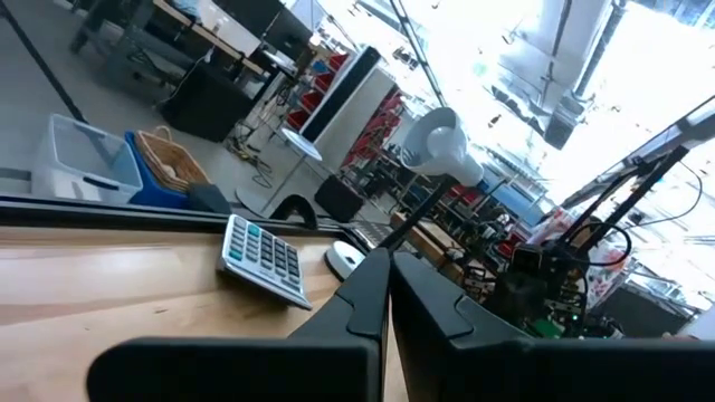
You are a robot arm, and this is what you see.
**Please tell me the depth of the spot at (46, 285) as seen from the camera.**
Estimated at 273 mm.

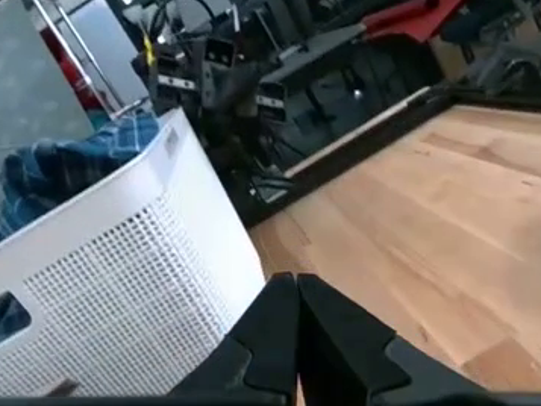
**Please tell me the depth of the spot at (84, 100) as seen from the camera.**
Estimated at 2407 mm.

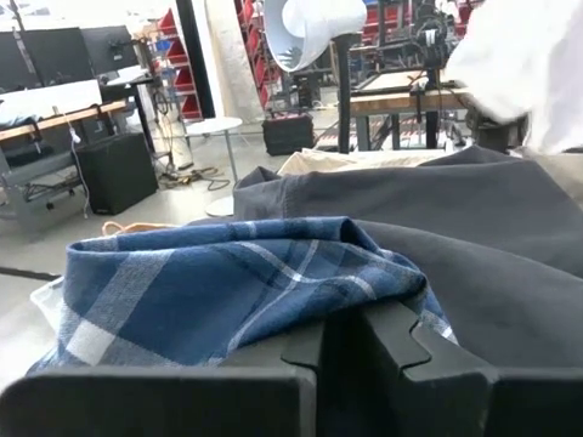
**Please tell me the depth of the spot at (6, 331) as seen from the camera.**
Estimated at 2040 mm.

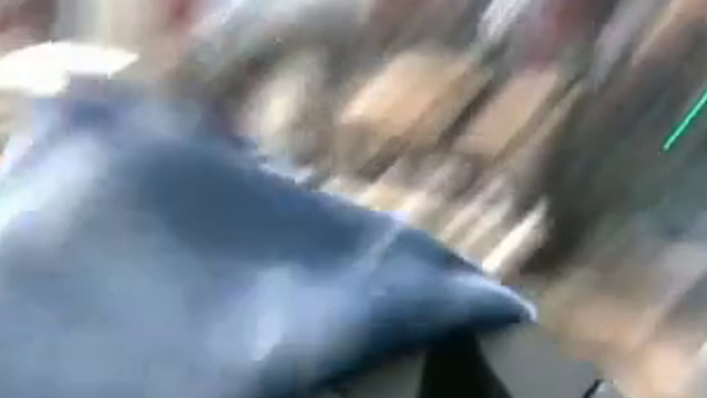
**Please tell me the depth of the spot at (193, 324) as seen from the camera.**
Estimated at 85 mm.

